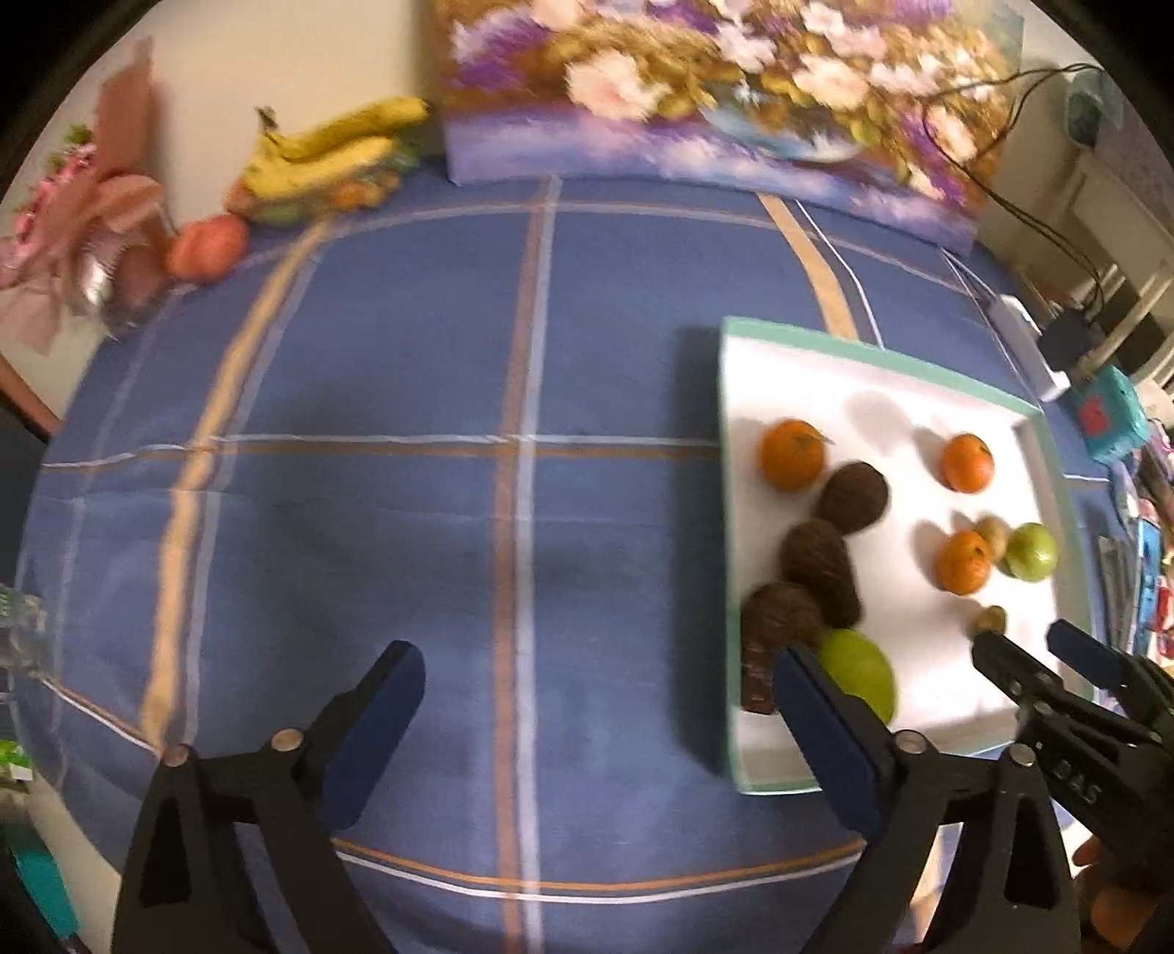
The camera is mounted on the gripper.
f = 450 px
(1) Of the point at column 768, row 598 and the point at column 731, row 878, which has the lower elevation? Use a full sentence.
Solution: The one that's lower is the point at column 731, row 878.
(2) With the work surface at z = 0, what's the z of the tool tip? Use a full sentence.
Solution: The tool tip's height over the work surface is 61 mm.
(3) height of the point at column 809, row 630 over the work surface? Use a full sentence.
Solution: Relative to the work surface, the height of the point at column 809, row 630 is 30 mm.
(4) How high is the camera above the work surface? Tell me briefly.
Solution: The lens's height over the work surface is 195 mm.
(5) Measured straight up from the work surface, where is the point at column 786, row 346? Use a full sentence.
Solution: The point at column 786, row 346 is 16 mm above the work surface.
